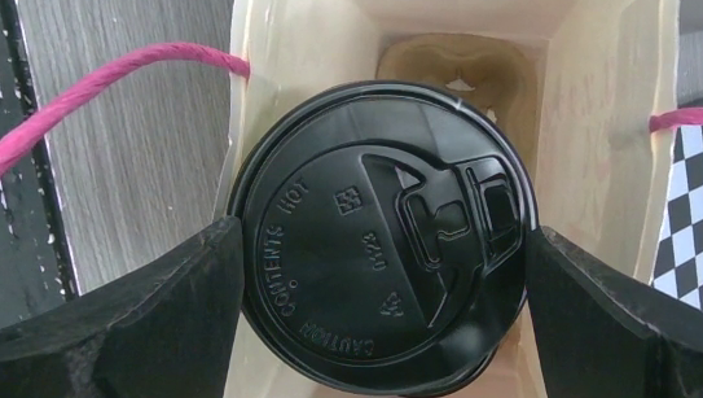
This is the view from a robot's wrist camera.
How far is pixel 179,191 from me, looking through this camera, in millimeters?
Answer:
The z-distance from the camera to pixel 179,191 is 359mm.
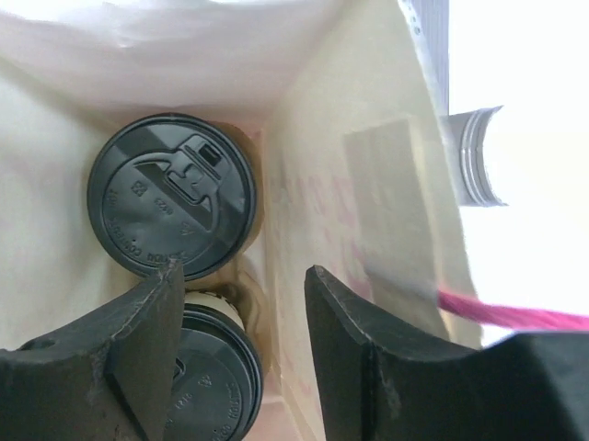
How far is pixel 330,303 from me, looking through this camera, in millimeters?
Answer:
The z-distance from the camera to pixel 330,303 is 105mm.
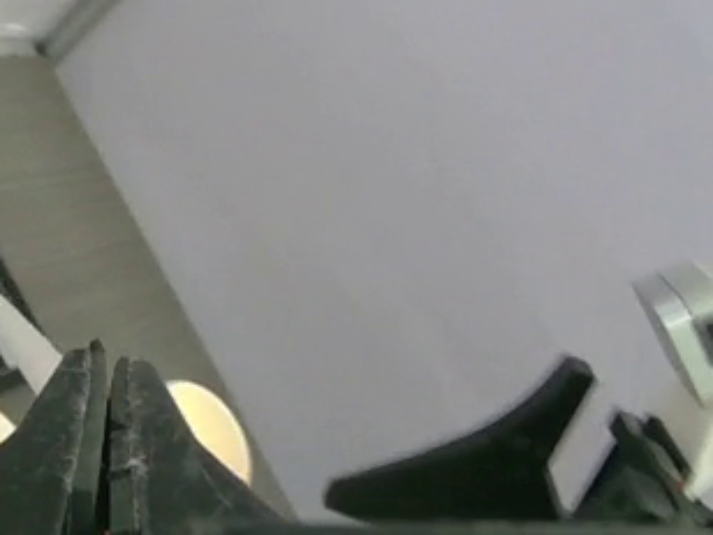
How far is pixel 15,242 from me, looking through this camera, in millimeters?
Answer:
The z-distance from the camera to pixel 15,242 is 856mm.
